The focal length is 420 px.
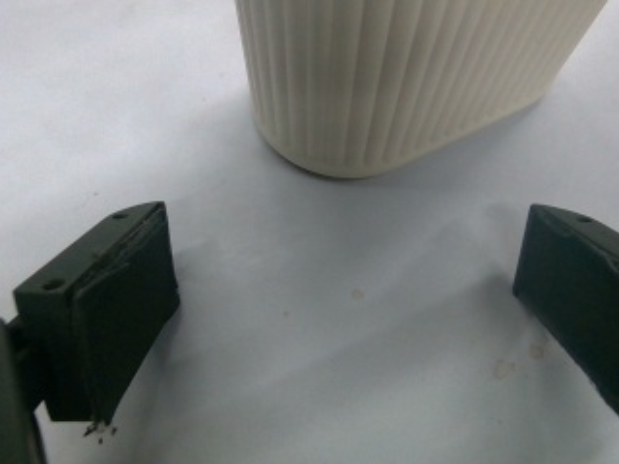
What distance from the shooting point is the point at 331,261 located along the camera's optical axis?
113 mm

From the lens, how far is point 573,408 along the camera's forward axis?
0.098 metres

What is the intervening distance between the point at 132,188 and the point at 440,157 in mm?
92

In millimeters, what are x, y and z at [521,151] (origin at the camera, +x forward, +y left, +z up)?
(129, -66, 25)

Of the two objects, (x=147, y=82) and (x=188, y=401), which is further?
(x=147, y=82)

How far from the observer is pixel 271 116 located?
11.4cm

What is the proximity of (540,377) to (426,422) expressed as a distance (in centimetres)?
3.2

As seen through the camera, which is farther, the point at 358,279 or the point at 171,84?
the point at 171,84

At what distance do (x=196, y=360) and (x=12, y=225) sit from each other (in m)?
0.064

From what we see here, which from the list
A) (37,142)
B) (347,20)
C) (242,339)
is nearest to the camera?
(347,20)

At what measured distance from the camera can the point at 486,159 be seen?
12.7cm

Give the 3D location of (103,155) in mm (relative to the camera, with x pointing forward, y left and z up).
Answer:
(123, 60, 22)

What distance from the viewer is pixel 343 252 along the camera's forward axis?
114 millimetres

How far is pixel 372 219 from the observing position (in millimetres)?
116

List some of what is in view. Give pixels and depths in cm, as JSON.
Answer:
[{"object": "pale sheet", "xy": [28, 116], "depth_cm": 12.9}, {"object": "cream bottle", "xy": [403, 80], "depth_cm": 9.2}]

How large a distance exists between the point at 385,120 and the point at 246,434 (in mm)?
80

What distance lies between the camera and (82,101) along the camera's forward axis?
0.432 ft

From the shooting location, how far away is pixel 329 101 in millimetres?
97
